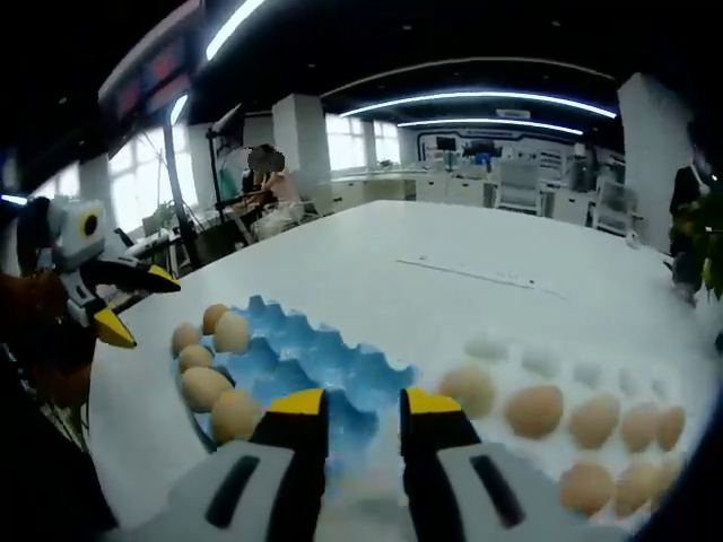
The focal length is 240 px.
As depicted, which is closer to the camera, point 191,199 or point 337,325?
point 337,325

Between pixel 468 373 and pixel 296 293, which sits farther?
pixel 296 293

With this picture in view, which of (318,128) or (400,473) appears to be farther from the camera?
(318,128)

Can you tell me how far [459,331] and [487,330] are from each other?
0.112 ft

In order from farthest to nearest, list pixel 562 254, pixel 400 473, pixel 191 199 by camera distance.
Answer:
pixel 191 199 > pixel 562 254 > pixel 400 473

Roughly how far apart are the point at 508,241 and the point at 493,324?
34.0 centimetres

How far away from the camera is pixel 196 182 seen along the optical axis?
3258mm

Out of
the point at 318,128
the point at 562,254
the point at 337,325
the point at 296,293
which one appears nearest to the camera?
the point at 337,325

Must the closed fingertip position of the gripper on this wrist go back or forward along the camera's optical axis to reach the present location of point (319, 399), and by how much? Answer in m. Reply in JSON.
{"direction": "back", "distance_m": 0.037}

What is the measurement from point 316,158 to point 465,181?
287.3cm

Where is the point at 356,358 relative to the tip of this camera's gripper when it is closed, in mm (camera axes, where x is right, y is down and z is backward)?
(-18, 13, -66)

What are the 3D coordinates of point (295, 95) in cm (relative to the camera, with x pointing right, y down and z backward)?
(-122.7, -325.9, -315.8)

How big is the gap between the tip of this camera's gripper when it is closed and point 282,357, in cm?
9.3

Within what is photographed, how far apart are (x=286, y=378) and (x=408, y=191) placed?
3.971 m

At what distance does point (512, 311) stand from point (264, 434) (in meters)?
0.297

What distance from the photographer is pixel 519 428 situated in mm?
101

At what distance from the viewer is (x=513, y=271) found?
13.83 inches

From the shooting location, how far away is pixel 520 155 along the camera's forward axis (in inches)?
209.63

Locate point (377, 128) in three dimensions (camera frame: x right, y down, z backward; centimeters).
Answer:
(37.0, -415.3, -560.0)

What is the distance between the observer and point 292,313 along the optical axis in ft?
0.803

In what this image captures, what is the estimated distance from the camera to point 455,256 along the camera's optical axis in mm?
425

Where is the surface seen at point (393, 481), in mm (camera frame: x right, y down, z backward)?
(16, 109, -92)

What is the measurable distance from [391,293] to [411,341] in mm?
104

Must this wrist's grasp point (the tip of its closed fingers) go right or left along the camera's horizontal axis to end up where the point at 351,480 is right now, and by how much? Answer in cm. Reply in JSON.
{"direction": "left", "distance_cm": 1.8}

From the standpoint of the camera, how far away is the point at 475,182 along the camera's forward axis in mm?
2109

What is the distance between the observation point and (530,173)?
1.688 meters

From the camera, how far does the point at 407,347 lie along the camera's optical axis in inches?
9.20
